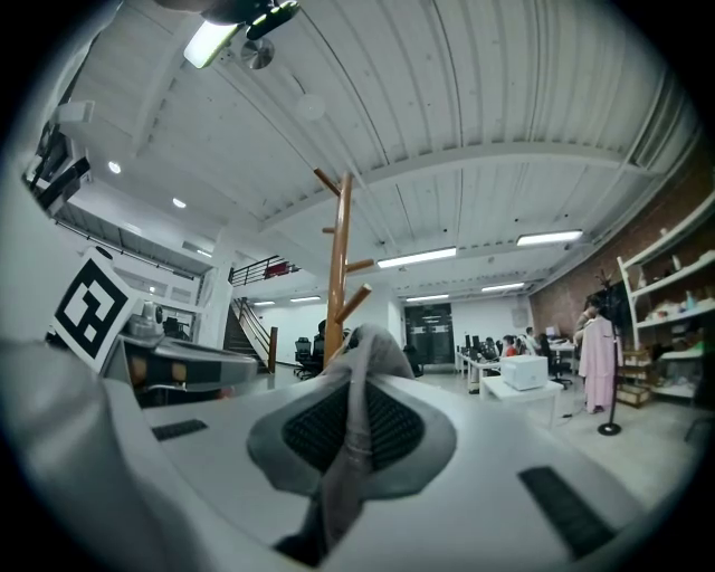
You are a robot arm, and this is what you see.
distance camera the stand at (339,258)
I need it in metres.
0.33
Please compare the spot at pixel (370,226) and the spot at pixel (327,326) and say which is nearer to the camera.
spot at pixel (327,326)
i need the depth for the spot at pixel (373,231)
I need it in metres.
2.50
